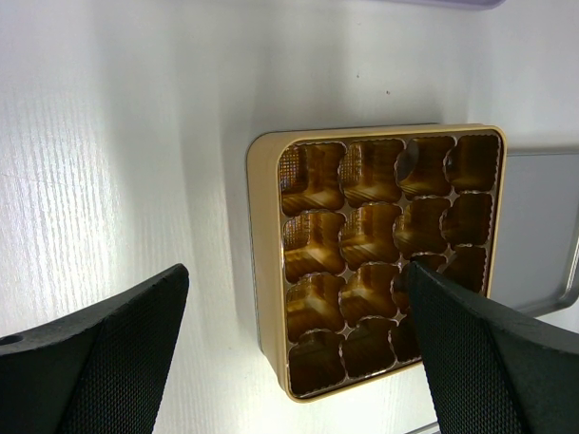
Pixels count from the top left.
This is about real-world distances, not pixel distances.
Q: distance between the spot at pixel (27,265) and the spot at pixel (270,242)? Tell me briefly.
About 144 millimetres.
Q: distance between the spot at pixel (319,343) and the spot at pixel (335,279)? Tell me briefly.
About 56 millimetres.
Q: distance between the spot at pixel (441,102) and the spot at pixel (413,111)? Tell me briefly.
About 30 millimetres.
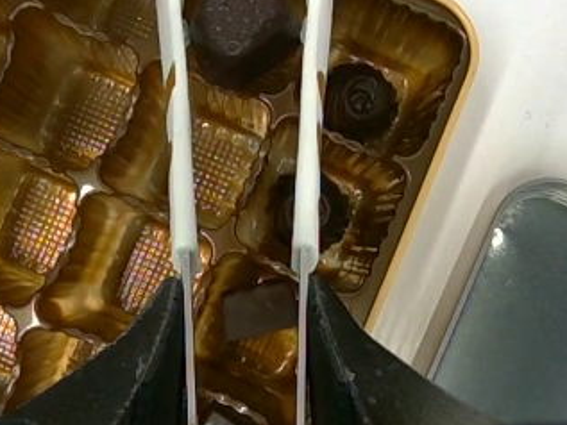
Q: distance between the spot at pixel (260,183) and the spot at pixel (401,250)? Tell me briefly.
About 50 millimetres.
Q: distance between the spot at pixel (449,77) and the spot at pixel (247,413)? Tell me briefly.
About 115 millimetres.
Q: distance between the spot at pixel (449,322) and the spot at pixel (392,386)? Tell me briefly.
About 167 millimetres.
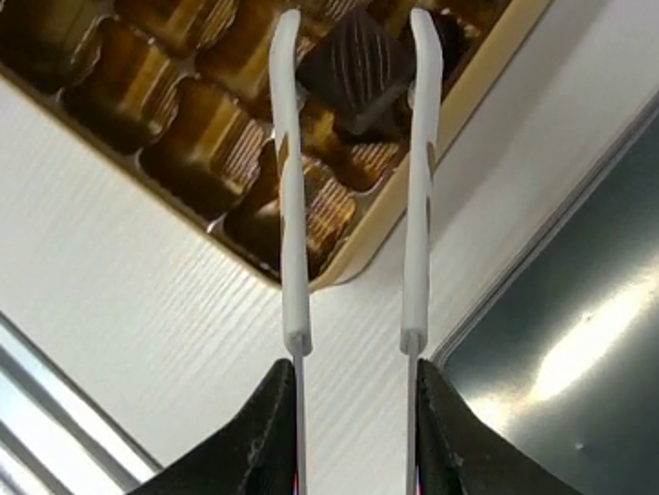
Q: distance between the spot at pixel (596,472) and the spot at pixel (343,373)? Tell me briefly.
About 113 millimetres.
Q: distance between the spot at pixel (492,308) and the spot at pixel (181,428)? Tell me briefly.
About 155 millimetres.
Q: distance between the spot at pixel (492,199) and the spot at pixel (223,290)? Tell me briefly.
About 127 millimetres.
